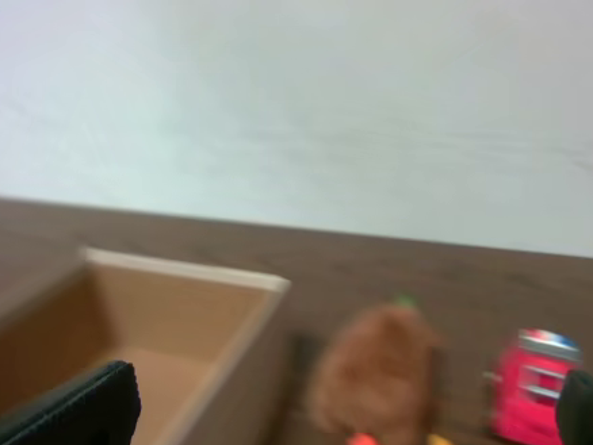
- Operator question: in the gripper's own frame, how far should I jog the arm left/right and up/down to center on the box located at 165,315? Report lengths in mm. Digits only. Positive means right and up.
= (-159, -153)
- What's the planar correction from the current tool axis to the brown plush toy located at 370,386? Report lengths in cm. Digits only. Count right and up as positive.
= (1.9, -15.0)
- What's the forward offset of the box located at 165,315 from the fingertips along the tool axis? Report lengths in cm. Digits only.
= 25.7
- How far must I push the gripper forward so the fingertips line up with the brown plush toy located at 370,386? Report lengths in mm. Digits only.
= 167
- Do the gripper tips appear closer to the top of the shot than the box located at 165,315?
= no
